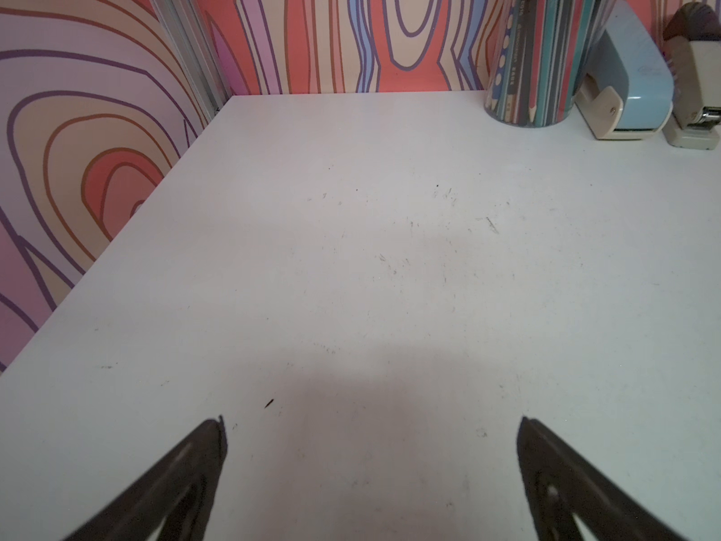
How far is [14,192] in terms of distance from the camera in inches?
9.19

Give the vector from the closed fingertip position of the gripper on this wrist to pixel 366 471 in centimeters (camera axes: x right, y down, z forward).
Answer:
(0.0, 3.9, 4.8)

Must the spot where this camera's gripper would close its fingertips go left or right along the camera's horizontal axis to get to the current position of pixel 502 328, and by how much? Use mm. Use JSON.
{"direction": "right", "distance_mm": 83}

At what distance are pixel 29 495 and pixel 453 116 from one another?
411 mm

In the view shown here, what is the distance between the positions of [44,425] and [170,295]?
0.088m

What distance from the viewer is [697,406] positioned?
0.146 m

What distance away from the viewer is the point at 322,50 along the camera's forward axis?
37.1 centimetres

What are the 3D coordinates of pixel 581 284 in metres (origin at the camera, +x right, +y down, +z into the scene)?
(0.143, 0.008, 0.192)

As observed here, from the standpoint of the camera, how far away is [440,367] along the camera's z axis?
0.169 m

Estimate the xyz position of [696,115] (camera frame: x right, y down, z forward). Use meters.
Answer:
(0.277, -0.120, 0.240)

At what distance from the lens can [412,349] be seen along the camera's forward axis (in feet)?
0.579

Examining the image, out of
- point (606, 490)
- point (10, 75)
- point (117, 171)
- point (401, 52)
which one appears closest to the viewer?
point (606, 490)

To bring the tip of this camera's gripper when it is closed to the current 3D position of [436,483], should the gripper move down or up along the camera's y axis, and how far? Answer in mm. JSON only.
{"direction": "down", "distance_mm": 42}

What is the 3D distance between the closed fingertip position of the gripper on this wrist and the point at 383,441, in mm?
63

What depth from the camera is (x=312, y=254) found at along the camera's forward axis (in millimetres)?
228

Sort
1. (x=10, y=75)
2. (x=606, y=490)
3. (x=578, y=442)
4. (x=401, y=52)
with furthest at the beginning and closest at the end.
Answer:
(x=401, y=52) → (x=10, y=75) → (x=578, y=442) → (x=606, y=490)

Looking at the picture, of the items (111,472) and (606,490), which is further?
(111,472)

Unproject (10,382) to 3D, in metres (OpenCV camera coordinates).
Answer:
(-0.215, 0.064, 0.191)

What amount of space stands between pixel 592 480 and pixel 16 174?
14.61 inches

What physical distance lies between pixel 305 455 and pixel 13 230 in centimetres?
27.4

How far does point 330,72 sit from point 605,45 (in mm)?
293

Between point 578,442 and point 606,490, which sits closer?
point 606,490

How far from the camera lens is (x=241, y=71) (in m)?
0.403

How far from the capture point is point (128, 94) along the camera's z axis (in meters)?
0.315

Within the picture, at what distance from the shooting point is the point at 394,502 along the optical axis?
136 mm

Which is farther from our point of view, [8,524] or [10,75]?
[10,75]

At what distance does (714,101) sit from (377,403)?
1.138ft
